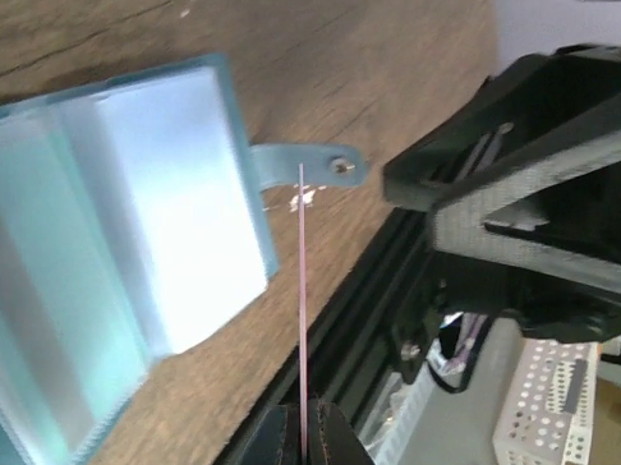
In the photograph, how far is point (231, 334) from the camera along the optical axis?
0.231 meters

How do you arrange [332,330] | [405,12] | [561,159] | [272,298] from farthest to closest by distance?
[405,12], [332,330], [272,298], [561,159]

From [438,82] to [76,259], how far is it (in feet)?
1.137

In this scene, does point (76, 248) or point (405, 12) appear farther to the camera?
point (405, 12)

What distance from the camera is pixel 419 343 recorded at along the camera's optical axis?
0.385m

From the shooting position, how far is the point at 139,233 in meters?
0.171

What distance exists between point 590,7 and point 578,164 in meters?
0.497

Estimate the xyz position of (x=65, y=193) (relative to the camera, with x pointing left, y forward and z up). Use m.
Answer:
(0.074, 0.150, 0.012)

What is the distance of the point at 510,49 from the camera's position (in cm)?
59.5

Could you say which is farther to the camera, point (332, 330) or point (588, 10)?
point (588, 10)

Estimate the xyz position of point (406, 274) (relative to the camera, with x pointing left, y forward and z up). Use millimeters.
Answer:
(-72, 377, -31)

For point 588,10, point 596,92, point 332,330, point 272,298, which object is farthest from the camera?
point 588,10

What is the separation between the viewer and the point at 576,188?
177mm

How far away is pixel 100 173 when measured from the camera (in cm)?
16.1

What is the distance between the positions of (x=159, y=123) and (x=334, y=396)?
204mm

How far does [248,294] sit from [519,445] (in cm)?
51.3

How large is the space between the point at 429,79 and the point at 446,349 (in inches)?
9.24

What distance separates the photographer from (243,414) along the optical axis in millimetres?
241

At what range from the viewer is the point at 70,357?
0.147 meters

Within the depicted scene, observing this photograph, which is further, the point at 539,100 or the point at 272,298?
the point at 272,298

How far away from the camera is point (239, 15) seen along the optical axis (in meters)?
0.225

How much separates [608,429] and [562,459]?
335.3 centimetres

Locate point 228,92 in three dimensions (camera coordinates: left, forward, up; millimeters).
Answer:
(34, 210, 58)
